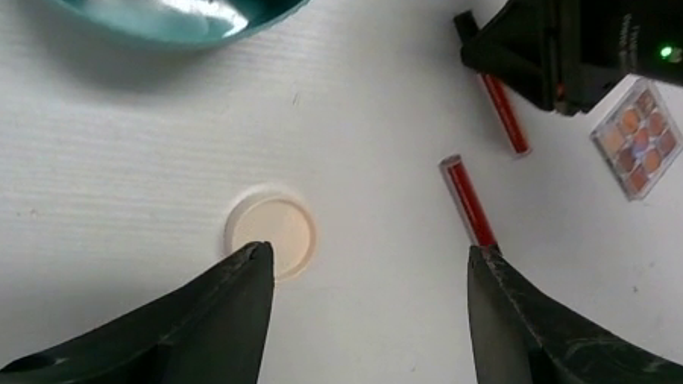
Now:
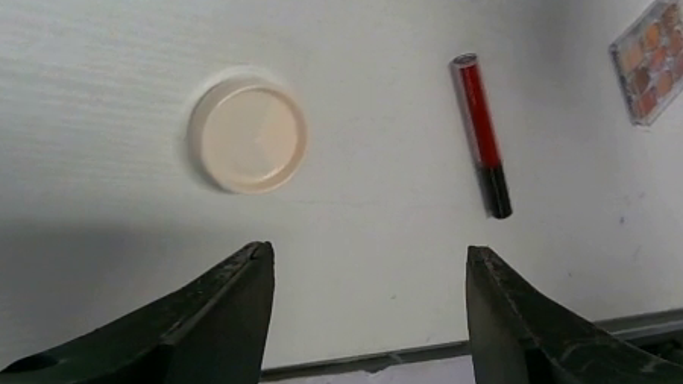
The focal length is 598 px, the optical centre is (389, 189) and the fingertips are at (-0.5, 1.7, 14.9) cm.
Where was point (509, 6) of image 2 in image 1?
[488, 115]
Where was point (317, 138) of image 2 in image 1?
[327, 236]
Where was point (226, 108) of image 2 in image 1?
[251, 216]
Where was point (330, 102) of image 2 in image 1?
[337, 206]
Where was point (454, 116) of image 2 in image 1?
[448, 207]
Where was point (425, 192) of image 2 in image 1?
[429, 273]
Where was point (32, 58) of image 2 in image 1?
[108, 193]
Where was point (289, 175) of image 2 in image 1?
[304, 266]
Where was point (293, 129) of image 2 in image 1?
[306, 230]
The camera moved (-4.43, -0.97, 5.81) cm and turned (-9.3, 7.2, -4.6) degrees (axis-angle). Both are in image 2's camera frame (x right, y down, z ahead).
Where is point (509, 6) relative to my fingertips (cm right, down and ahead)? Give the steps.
Match in image 1: (488, 115)
Lens distortion: small
Without the rotation = (488, 115) rotated by (9.3, -7.2, 4.6) degrees = (424, 21)
Disparity in x = 424 - 509 = -85 px
Pixels from centre = 424 - 389 = 35 px
Depth = (focal length × move right - pixels from centre × move ahead) / disparity = (598 × (-4.43) - 35 × 5.81) / (-85) = (-2649.14 - 203.35) / (-85) = -2852.49 / (-85) = 33.6 cm
Right of the camera = (x - centre x) × depth / focal length = (509 - 389) × 33.6 / 598 = 6.7 cm
Down from the camera = (y - centre y) × depth / focal length = (6 - 189) × 33.6 / 598 = -10.3 cm
Offset = (right, down, depth) - fingertips = (6.7, -10.3, 33.6) - (-0.5, 1.7, 14.9) = (7.2, -12.0, 18.7) cm
Between the fingers? no
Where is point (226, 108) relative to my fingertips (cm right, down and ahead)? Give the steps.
Match in image 1: (251, 216)
Lens distortion: small
Without the rotation = (251, 216) rotated by (9.3, -7.2, 4.6) degrees = (170, 103)
Disparity in x = 170 - 226 = -56 px
Pixels from centre = 170 - 389 = -219 px
Depth = (focal length × move right - pixels from centre × move ahead) / disparity = (598 × (-4.43) - (-219) × 5.81) / (-56) = (-2649.14 - (-1272.39)) / (-56) = -1376.75 / (-56) = 24.6 cm
Right of the camera = (x - centre x) × depth / focal length = (226 - 389) × 24.6 / 598 = -6.7 cm
Down from the camera = (y - centre y) × depth / focal length = (108 - 189) × 24.6 / 598 = -3.3 cm
Offset = (right, down, depth) - fingertips = (-6.7, -3.3, 24.6) - (-0.5, 1.7, 14.9) = (-6.2, -5.0, 9.7) cm
Between the fingers? no
